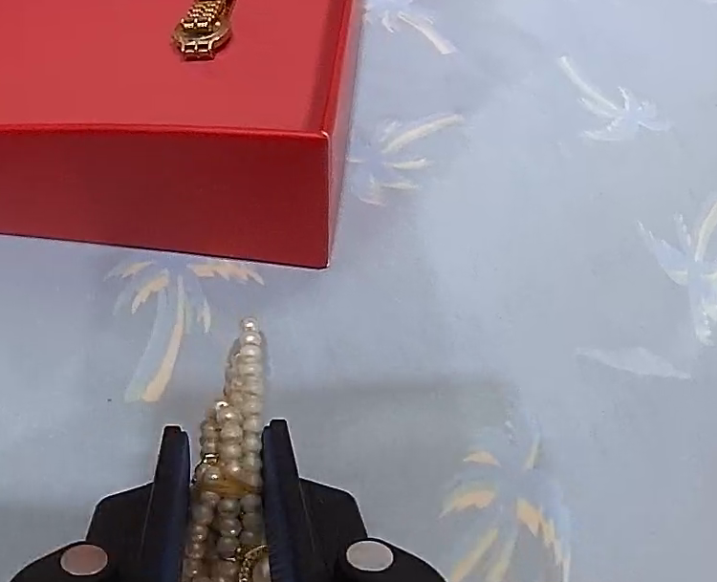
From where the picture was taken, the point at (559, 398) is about 0.140 m away.
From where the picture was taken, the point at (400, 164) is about 0.185 m away.
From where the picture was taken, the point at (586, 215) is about 0.175 m away.
